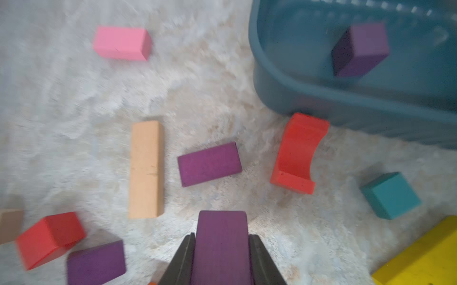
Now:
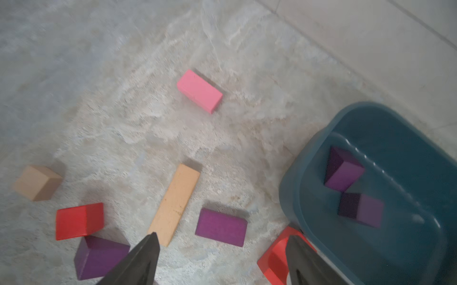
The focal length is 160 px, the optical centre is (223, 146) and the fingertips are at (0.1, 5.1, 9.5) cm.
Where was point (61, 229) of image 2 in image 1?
[28, 257]
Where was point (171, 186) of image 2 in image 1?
[133, 151]
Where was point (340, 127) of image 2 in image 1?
out of view
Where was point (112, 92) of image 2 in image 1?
[37, 99]
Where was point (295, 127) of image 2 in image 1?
[244, 20]
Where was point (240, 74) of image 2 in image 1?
[159, 3]
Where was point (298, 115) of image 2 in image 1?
[242, 7]
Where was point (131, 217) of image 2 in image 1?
[111, 210]
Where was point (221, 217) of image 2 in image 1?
[204, 153]
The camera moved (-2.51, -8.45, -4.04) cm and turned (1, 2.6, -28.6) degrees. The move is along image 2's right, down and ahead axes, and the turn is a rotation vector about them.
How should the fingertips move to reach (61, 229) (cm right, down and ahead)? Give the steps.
Match in image 1: (28, 257)
Lens distortion: small
Without the rotation = (28, 257) rotated by (-1, -2.6, 28.6) degrees = (-26, 151)
Disparity in x = -26 − 61 = -87 px
Pixels from centre = -26 − 223 = -249 px
Depth = (focal length × move right − pixels from centre × move ahead) ÷ disparity = (160 × (-2.51) − (-249) × (-4.04)) ÷ (-87) = (-401.6 − 1005.96) ÷ (-87) = -1407.56 ÷ (-87) = 16.2 cm
Right of the camera ≈ -16.5 cm
Down from the camera ≈ 7.9 cm
Offset = (right, down, depth) − fingertips = (-16.5, 7.9, 16.2) − (0.1, 5.1, 9.5) = (-16.6, 2.8, 6.7) cm
Would closing now pinch that exact spot? no
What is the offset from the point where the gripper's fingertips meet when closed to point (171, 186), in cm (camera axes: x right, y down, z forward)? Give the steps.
Match in image 1: (133, 151)
Lens distortion: small
Without the rotation = (133, 151) rotated by (-1, -2.6, 28.6) degrees = (132, 107)
Disparity in y = 107 − 186 = -79 px
Pixels from centre = 107 − 146 = -39 px
Depth = (focal length × move down − pixels from centre × move ahead) ÷ disparity = (160 × (-8.45) − (-39) × (-4.04)) ÷ (-79) = (-1352 − 157.56) ÷ (-79) = -1509.56 ÷ (-79) = 19.1 cm
Right of the camera ≈ -6.2 cm
Down from the camera ≈ 4.4 cm
Offset = (right, down, depth) − fingertips = (-6.2, 4.4, 19.1) − (0.1, 5.1, 9.5) = (-6.3, -0.7, 9.6) cm
Would closing now pinch that exact spot? no
